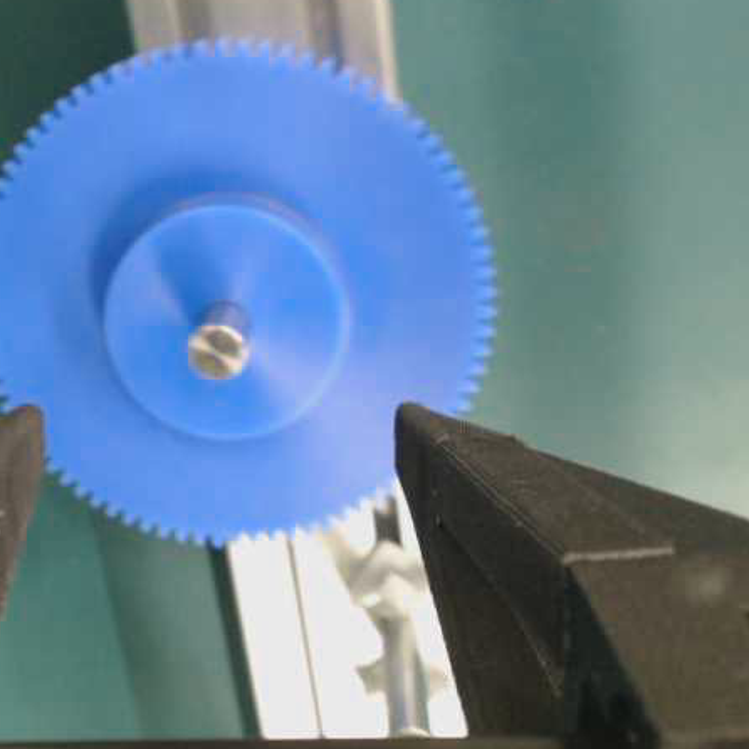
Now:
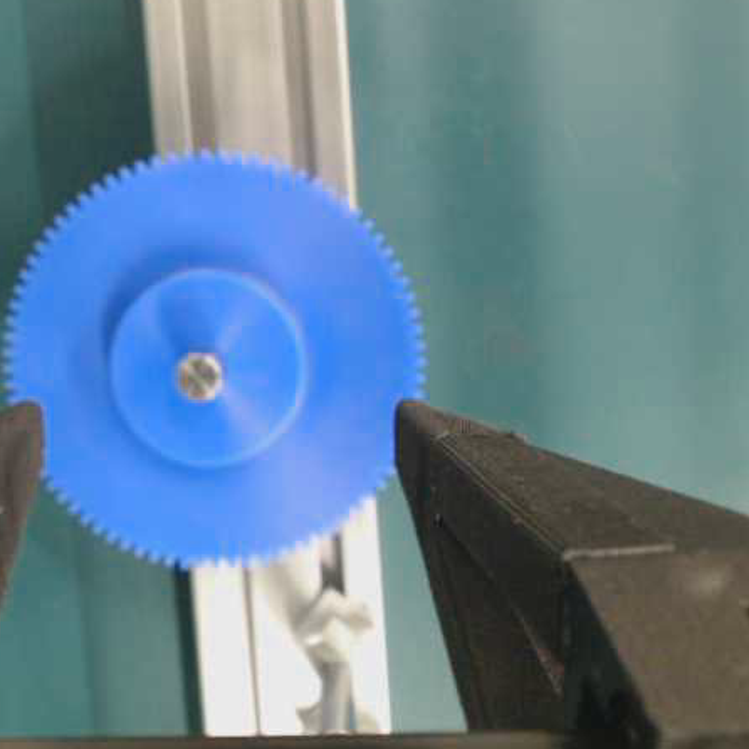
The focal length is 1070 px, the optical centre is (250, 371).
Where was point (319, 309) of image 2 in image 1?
[360, 238]
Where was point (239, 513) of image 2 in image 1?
[277, 483]
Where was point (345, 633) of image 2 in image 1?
[404, 588]
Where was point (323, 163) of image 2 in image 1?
[351, 39]
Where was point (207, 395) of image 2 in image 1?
[229, 371]
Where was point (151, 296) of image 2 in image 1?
[149, 241]
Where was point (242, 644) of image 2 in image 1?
[288, 606]
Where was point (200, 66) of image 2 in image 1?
out of view
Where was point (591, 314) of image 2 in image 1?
[685, 196]
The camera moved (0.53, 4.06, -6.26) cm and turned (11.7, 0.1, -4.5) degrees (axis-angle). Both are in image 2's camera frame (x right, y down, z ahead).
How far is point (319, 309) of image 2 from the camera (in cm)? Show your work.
In image 1: (360, 238)
Lens distortion: small
With the camera's turn undone = (360, 238) rotated by (-11.7, -0.1, 4.5) degrees = (359, 466)
Shift in y = 466 - 309 = 157 px
Pixels from centre = 466 - 371 = 95 px
Depth = (focal length · move down - pixels from centre · move ahead) / shift = (1070 · 4.06 - 95 · (-6.26)) / 157 = (4344.2 - (-594.7)) / 157 = 4938.9 / 157 = 31.5 cm
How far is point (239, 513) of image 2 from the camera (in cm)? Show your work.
In image 1: (277, 483)
Lens distortion: small
With the camera's turn undone = (277, 483) rotated by (-11.7, -0.1, 4.5) degrees = (258, 714)
Shift in y = 714 - 513 = 201 px
Pixels from centre = 714 - 371 = 343 px
Depth = (focal length · move down - pixels from centre · move ahead) / shift = (1070 · 4.06 - 343 · (-6.26)) / 201 = (4344.2 - (-2147.18)) / 201 = 6491.38 / 201 = 32.3 cm
